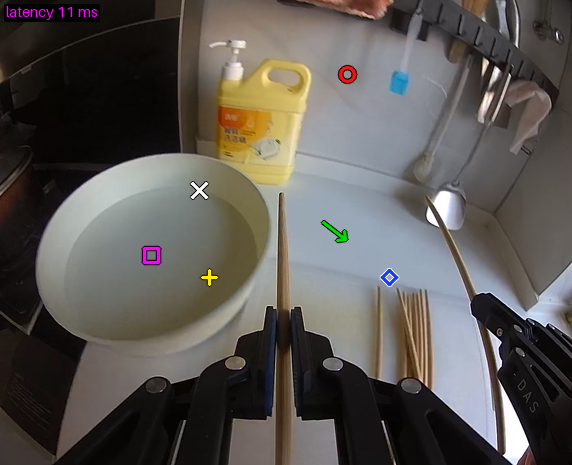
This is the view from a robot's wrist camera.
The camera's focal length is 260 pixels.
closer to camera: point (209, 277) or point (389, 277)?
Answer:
point (209, 277)
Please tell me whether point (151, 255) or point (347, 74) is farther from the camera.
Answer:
point (347, 74)
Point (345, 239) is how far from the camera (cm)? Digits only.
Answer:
37.9
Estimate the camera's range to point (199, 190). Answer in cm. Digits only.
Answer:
36.9
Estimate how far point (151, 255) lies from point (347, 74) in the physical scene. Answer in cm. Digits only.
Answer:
41.4
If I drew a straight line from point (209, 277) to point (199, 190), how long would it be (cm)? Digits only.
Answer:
15.9
